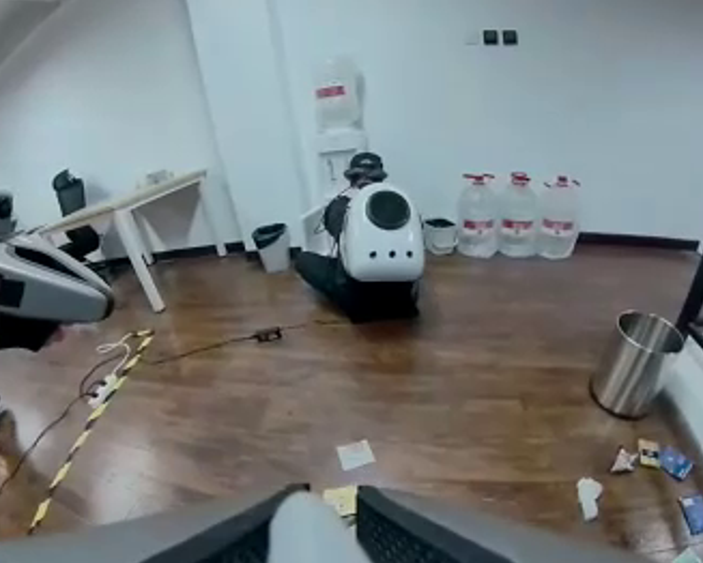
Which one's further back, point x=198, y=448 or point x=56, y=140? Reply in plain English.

Point x=56, y=140, I'd say.

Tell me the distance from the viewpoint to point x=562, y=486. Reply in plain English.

I'd say 72.3 cm.

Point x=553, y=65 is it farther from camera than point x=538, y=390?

yep

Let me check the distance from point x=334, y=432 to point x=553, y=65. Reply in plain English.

My estimate is 242.3 cm.

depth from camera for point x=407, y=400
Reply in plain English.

Point x=407, y=400 sits about 110.6 cm away.

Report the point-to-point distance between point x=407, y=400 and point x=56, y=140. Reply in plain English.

That's roughly 390.3 cm.

